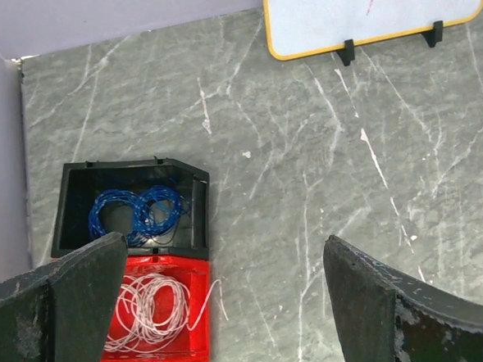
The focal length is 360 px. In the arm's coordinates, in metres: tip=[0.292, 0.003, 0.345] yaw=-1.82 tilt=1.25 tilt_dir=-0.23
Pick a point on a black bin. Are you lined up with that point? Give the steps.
Black bin: at (73, 205)
Going straight down, the gripper lands at: (241, 302)
Error right in the image ≈ -0.212 m
Error up in the image ≈ 0.110 m
Image right, in the arm's axes = (cos(yaw), sin(yaw)) = (cos(-1.82), sin(-1.82)) = (-0.247, -0.969)
Image up, in the arm's axes = (-sin(yaw), cos(yaw)) = (0.969, -0.247)
Move = error right × image right + error up × image up = -0.212 × (-0.247, -0.969) + 0.110 × (0.969, -0.247) = (0.159, 0.178) m
New position = tip + move = (0.292, 0.003) + (0.159, 0.178) = (0.451, 0.181) m
Length of the move = √(0.159² + 0.178²) = 0.239 m
Lined up (within 0.02 m)? 0.239 ≥ 0.02, so no
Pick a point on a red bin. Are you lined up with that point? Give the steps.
Red bin: at (198, 288)
Going straight down, the gripper lands at: (241, 302)
Error right in the image ≈ -0.052 m
Error up in the image ≈ 0.013 m
Image right, in the arm's axes = (cos(yaw), sin(yaw)) = (cos(-1.82), sin(-1.82)) = (-0.247, -0.969)
Image up, in the arm's axes = (-sin(yaw), cos(yaw)) = (0.969, -0.247)
Move = error right × image right + error up × image up = -0.052 × (-0.247, -0.969) + 0.013 × (0.969, -0.247) = (0.025, 0.047) m
New position = tip + move = (0.292, 0.003) + (0.025, 0.047) = (0.317, 0.050) m
Length of the move = √(0.025² + 0.047²) = 0.053 m
Lined up (within 0.02 m)? 0.053 ≥ 0.02, so no
